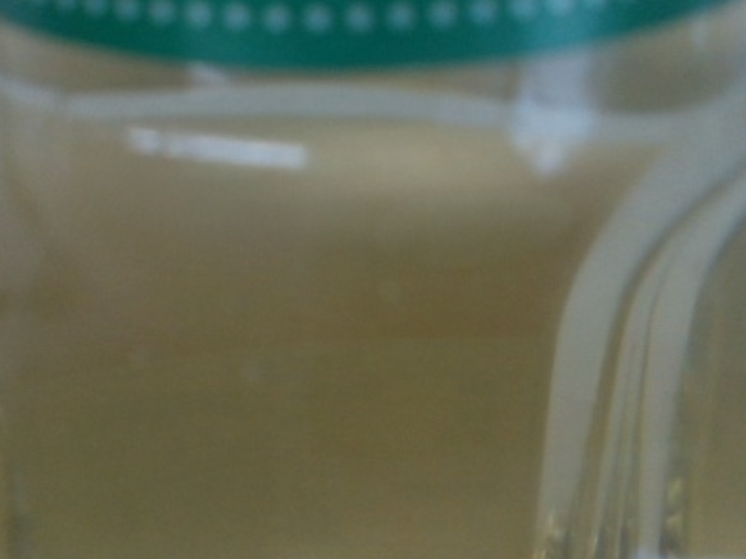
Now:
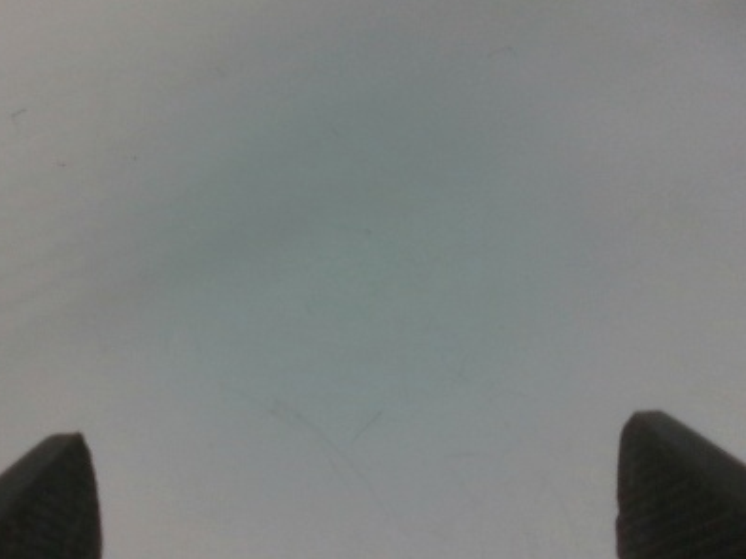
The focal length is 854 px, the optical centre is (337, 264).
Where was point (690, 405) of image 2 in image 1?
out of view
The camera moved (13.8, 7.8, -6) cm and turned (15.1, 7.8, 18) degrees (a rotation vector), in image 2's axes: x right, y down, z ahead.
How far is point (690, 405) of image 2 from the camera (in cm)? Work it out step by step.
In image 1: out of view, so can't triangulate
Depth ≈ 37.8 cm
